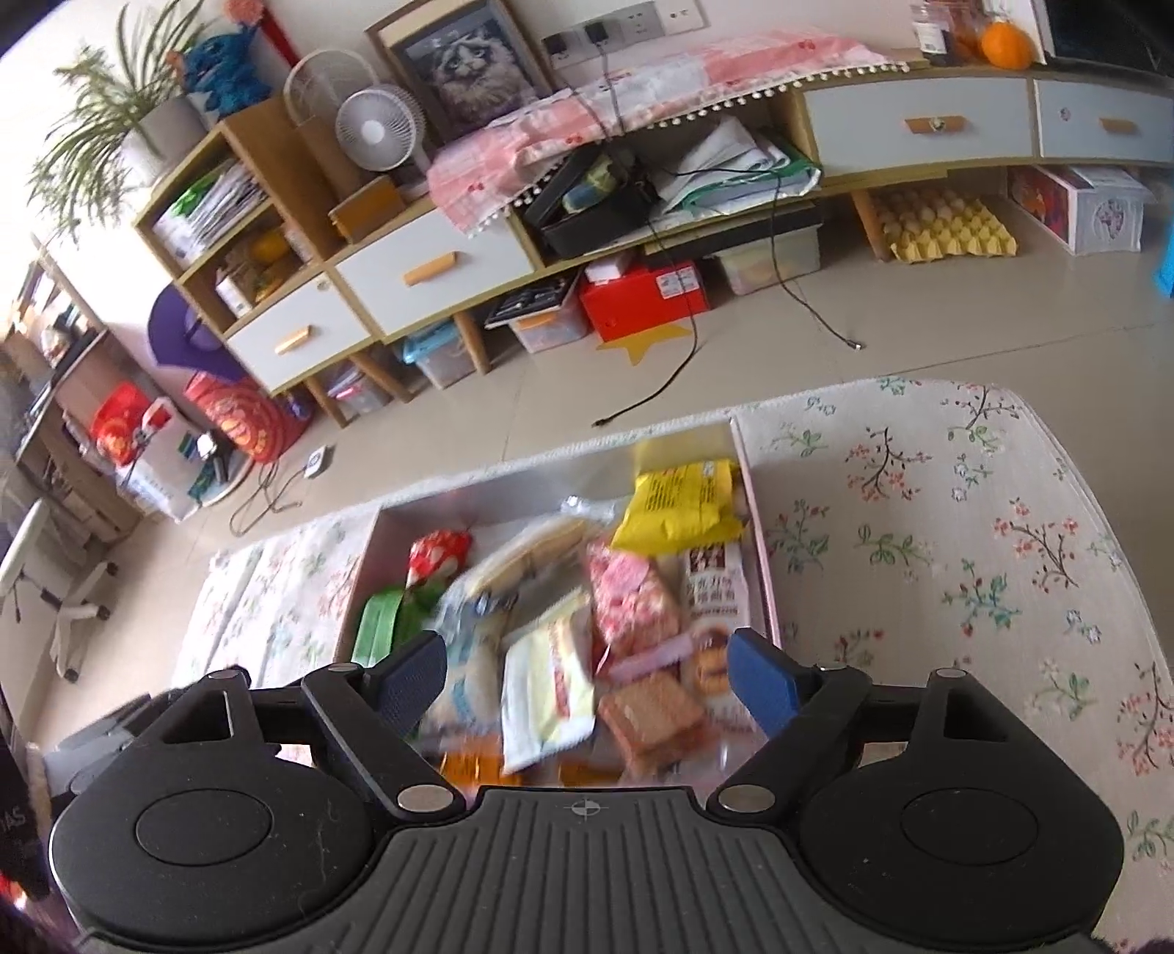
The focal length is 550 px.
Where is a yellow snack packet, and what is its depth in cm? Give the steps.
Position in the image: (682, 508)
Endpoints: (623, 519), (732, 498)
Span in pixels = √((732 - 623)² + (519 - 498)²) = 111 px
Real span ≈ 5.6 cm
Distance = focal length × real span / span in pixels = 550 × 5.6 / 111 = 27.7 cm
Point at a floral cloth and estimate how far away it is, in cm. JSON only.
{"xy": [478, 173], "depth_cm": 80.2}
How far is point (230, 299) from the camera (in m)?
1.00
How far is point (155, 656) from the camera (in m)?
1.18
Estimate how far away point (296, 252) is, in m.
1.05
